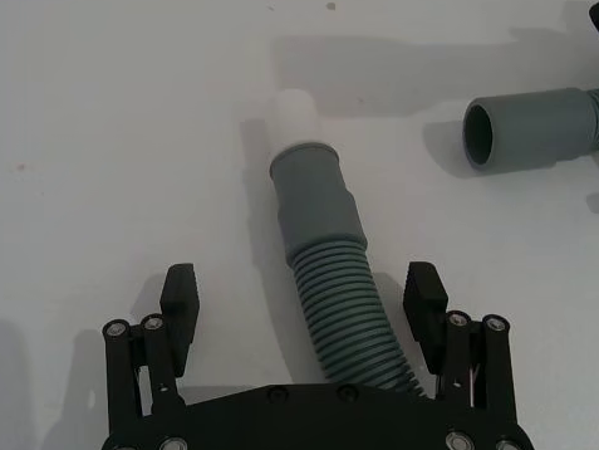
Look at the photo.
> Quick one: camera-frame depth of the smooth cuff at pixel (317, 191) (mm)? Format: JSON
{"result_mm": 136}
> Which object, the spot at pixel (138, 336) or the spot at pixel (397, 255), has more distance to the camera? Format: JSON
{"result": "spot at pixel (397, 255)"}
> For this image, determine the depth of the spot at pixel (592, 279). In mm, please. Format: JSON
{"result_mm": 164}
